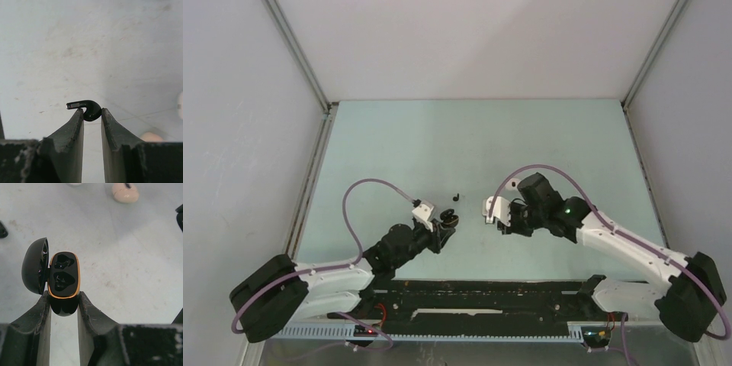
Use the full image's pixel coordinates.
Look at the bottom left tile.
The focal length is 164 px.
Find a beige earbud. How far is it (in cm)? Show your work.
Position in the image: (125, 191)
Edge pixels: (112, 193), (138, 193)
Size in the image = 138 - 112 = 26 px
Real size: about 5.2 cm
Distance = focal length * real size / size in the image = 164 * 5.2 / 26 = 32.8 cm
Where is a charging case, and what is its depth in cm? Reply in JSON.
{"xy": [63, 280], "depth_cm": 11.5}
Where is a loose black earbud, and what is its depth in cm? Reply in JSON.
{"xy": [0, 230], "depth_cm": 22.6}
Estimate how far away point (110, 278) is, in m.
0.25
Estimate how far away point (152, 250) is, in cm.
30.1
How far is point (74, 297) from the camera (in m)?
0.11
